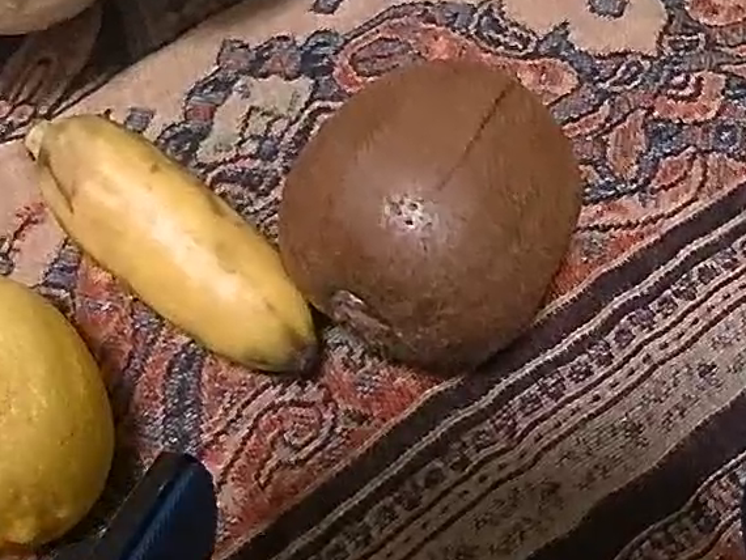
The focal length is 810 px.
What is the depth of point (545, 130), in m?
0.155
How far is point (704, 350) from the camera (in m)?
0.174
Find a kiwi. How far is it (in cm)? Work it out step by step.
Position in the image: (432, 217)
Edge pixels: (352, 335), (519, 78)
Size in pixels = √((519 - 352)² + (335 - 78)²) = 306 px
True size ≈ 5.8 cm
Depth = focal length × true size / size in pixels = 810 × 5.8 / 306 = 15.4 cm
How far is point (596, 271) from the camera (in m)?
0.182
